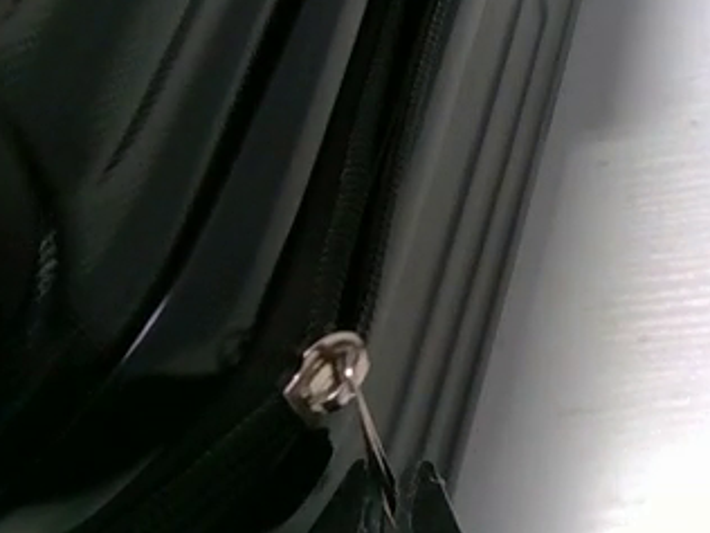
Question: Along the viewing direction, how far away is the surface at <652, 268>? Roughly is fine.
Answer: Roughly 10 in

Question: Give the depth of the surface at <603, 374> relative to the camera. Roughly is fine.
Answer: Roughly 9 in

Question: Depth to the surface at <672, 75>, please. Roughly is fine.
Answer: Roughly 11 in

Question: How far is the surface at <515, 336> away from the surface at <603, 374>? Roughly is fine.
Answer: Roughly 1 in

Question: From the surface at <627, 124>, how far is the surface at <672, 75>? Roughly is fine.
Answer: Roughly 1 in

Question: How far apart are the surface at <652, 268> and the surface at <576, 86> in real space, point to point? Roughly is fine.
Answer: Roughly 3 in

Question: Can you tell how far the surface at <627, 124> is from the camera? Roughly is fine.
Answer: Roughly 11 in

